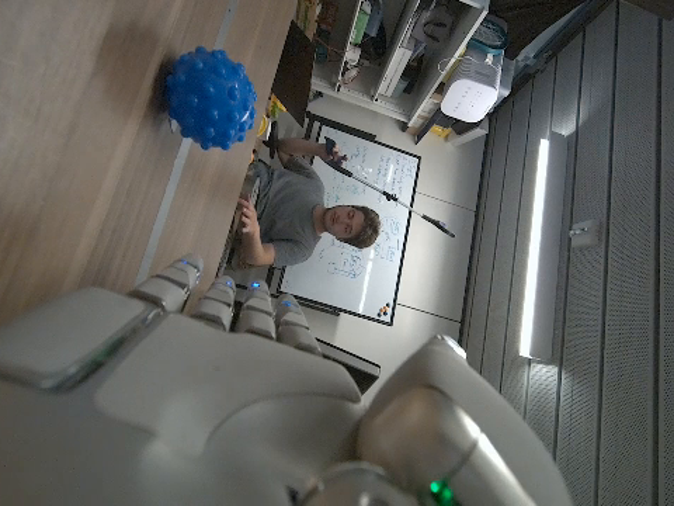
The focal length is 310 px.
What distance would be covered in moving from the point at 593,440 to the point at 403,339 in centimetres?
115.6

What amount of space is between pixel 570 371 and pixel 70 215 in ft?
6.52

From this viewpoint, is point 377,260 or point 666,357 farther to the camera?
point 377,260

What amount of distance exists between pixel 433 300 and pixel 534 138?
4.080ft

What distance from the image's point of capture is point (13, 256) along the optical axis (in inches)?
4.85

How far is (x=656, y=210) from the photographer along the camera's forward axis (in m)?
1.39

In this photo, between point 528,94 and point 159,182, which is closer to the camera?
point 159,182

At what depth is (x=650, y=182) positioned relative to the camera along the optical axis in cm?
144.0

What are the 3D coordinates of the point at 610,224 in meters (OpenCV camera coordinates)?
(1.302, -0.125, 1.564)

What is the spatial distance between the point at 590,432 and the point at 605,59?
1.80 metres

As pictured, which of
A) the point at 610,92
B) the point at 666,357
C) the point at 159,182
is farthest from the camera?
the point at 610,92

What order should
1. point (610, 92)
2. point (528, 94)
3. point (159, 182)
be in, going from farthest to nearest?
point (528, 94) > point (610, 92) > point (159, 182)

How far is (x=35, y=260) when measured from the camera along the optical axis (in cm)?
13.4

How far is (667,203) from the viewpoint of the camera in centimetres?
135.6

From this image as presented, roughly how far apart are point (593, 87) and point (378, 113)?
132.1 cm

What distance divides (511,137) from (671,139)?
3.700ft

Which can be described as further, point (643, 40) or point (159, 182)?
point (643, 40)

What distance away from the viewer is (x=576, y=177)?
1.82 m

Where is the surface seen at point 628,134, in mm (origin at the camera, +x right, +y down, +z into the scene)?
(1403, -528, 1594)

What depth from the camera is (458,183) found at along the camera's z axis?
2617 mm

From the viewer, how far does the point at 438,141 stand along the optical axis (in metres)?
2.63

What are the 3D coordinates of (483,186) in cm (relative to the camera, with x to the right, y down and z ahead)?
(120.2, -50.5, 264.4)

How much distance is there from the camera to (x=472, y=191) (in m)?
2.64
